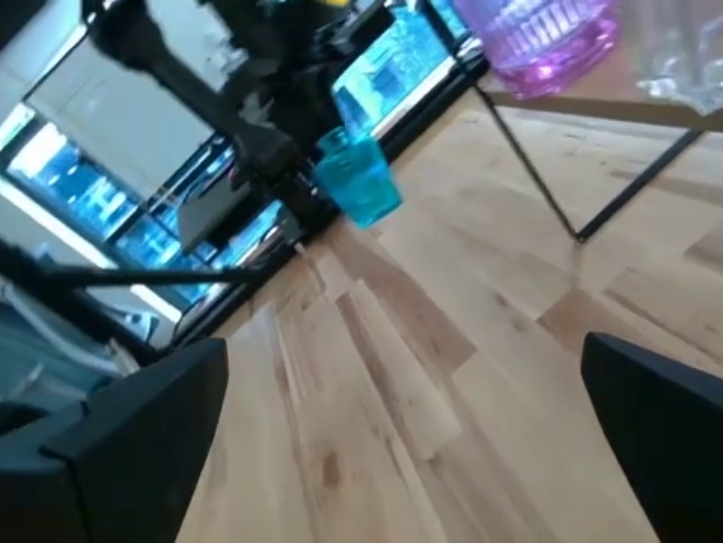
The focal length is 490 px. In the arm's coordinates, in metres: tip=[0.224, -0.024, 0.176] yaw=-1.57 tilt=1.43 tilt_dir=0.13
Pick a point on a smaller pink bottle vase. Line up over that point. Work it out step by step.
Smaller pink bottle vase: at (547, 38)
Spot straight below the gripper: below the picture
Gap right in the picture ≈ 0.090 m
Gap up in the picture ≈ 0.176 m
Picture right, in the arm's axes = (cos(yaw), sin(yaw)) = (cos(-1.57), sin(-1.57)) = (0.001, -1.000)
Picture up, in the arm's axes = (-sin(yaw), cos(yaw)) = (1.000, 0.001)
Move = gap right * picture right + gap up * picture up = 0.090 * (0.001, -1.000) + 0.176 * (1.000, 0.001) = (0.176, -0.090) m
Target = tip + move = (0.224, -0.024) + (0.176, -0.090) = (0.400, -0.114) m
Length of the move = sqrt(0.176^2 + (-0.090)^2) = 0.198 m
Lined up before moving (within 0.02 m)? 0.198 >= 0.02, so no
